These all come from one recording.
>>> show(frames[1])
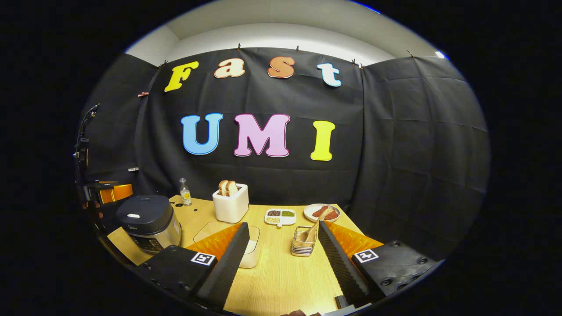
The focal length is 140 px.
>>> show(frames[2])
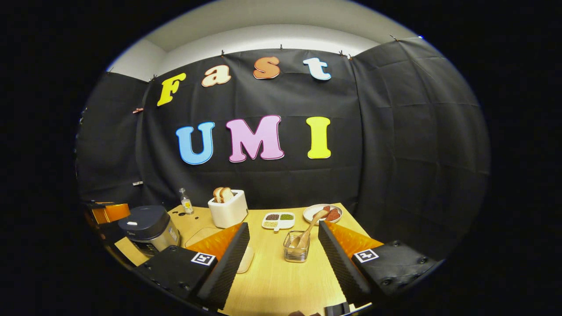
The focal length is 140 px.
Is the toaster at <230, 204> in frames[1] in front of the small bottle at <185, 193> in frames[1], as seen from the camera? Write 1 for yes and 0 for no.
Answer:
1
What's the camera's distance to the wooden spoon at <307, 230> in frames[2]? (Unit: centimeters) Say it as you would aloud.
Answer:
Forty-one centimetres.
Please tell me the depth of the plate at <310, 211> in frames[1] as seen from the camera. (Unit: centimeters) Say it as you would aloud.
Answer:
Seventy-five centimetres.
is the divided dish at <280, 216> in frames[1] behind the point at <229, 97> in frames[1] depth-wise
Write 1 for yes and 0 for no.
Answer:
0
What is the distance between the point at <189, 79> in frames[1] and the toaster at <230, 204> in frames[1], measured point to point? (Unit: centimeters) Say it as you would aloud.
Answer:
One hundred six centimetres.
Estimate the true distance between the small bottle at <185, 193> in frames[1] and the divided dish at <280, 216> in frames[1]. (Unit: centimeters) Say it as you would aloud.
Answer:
Fifty-eight centimetres.
